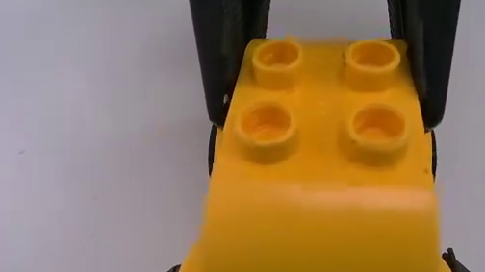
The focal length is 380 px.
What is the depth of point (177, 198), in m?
0.120
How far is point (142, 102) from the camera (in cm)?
14.6
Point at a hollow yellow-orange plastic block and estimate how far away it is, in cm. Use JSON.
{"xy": [319, 234], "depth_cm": 5.5}
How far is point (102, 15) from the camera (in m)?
0.181
